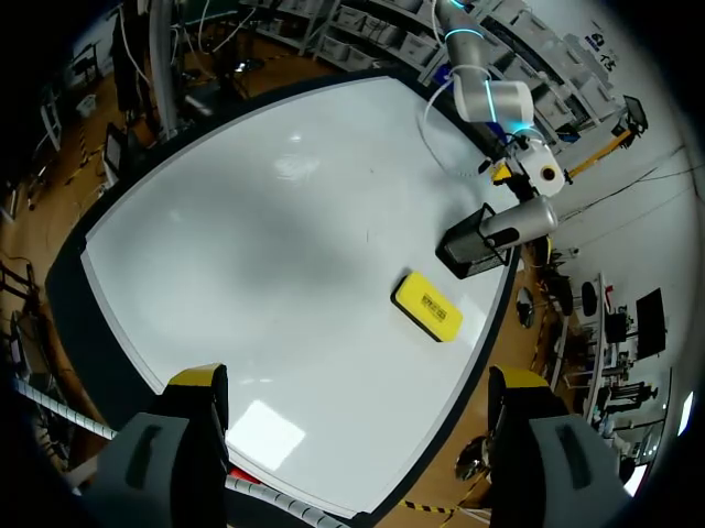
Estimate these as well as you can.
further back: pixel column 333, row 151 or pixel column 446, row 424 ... pixel column 333, row 151
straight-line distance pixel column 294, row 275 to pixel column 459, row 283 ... 26.8 cm
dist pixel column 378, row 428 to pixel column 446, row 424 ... 12.5 cm
